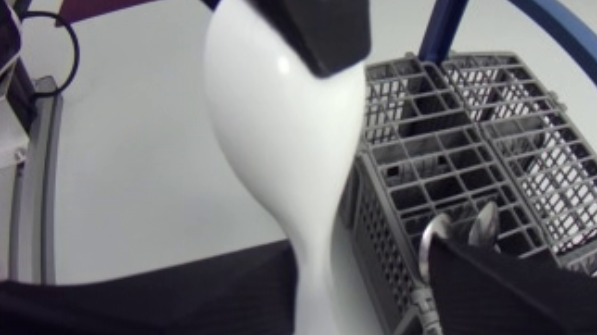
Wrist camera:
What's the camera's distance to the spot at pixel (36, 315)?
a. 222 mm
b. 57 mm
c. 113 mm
b.
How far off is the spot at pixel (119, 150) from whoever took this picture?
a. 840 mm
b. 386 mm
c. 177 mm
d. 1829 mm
b.
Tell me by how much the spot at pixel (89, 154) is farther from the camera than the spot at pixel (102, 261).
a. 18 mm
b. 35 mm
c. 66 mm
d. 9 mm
c.
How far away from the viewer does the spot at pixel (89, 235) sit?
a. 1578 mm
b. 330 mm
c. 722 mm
b.
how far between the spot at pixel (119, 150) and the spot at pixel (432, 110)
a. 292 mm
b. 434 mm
a.
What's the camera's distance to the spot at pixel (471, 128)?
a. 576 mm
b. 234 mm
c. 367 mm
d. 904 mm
b.
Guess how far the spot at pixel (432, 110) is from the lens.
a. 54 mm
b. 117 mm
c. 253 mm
c.
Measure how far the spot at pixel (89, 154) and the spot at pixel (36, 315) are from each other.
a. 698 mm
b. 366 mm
b.
